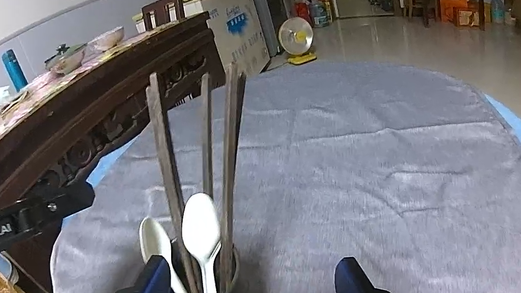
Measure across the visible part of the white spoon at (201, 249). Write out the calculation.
Physical size ≈ 2.3 cm
Opposite edges: (187, 249), (218, 249)
Size in pixels = 218 - 187 = 31 px
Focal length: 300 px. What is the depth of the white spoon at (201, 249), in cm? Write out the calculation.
Distance from the camera = focal length · physical size / size in pixels = 300 · 2.3 / 31 = 22.3 cm
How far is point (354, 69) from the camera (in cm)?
68.0
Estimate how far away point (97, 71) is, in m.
0.593
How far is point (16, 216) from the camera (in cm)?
11.3
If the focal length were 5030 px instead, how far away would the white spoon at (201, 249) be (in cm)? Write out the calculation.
Distance from the camera = focal length · physical size / size in pixels = 5030 · 2.3 / 31 = 373.2 cm
